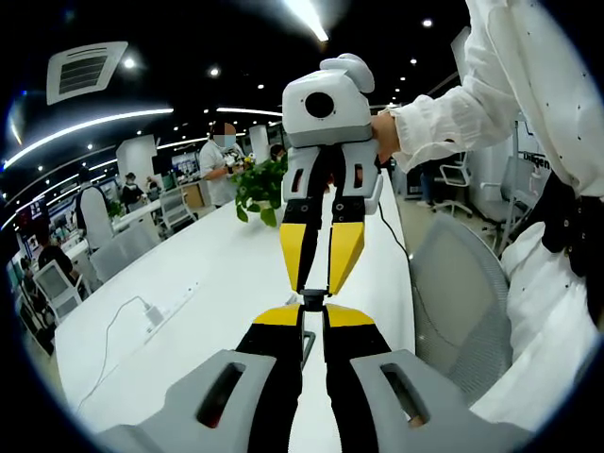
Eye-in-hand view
Q1. From where this photo was taken, how far away is the plant at (260, 188)?
Options: 77.2 centimetres | 142.5 centimetres
A1. 77.2 centimetres

Q2. How much distance separates the camera from the surface at (310, 183)?
Options: 8.9 centimetres | 16.1 centimetres
A2. 16.1 centimetres

Q3. Q: distance between the surface at (450, 217) and the plant at (260, 188)?
Options: 16.7 centimetres | 66.2 centimetres | 33.2 centimetres | 8.4 centimetres
A3. 66.2 centimetres

